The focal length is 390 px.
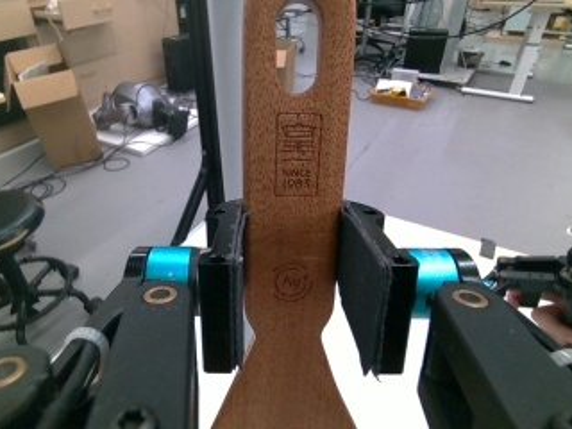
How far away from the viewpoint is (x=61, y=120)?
6.302 ft

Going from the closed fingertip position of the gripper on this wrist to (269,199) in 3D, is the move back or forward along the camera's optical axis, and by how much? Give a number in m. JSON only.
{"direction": "back", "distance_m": 0.020}

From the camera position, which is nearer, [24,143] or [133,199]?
[133,199]

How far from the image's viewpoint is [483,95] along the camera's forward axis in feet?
10.319

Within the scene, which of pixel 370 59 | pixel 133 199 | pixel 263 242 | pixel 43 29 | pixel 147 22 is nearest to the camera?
pixel 263 242

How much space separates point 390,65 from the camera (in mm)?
3567

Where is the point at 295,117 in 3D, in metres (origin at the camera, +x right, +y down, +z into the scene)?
(0.002, -0.023, 0.093)

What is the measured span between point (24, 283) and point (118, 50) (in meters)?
2.098

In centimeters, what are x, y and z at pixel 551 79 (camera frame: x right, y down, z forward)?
(227.6, -116.6, 352.5)

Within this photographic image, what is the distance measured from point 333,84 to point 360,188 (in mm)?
1936

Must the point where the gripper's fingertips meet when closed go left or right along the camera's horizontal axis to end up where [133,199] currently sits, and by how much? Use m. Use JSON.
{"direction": "left", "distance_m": 0.756}

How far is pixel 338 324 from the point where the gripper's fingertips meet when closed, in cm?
42.9

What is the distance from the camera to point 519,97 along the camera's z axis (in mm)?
3039

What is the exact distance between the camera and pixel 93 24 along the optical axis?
2242 millimetres

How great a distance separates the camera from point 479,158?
7.480ft

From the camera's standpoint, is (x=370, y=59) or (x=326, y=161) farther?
(x=370, y=59)

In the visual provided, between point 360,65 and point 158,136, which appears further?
point 360,65

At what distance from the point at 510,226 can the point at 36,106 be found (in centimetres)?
224.8

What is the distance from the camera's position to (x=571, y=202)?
6.321 ft

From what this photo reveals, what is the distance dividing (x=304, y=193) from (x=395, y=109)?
2.995m

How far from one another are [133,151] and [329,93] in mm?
2358

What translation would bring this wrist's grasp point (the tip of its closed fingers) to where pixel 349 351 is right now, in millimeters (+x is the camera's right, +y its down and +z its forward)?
(76, 160, 369)

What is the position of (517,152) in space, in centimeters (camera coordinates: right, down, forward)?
(132.7, -35.7, 234.3)

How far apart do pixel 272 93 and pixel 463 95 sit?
3.494 m

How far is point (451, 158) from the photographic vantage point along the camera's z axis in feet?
7.460

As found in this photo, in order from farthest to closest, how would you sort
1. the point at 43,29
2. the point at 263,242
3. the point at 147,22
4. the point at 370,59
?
the point at 370,59 → the point at 147,22 → the point at 43,29 → the point at 263,242

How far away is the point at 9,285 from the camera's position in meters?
1.131
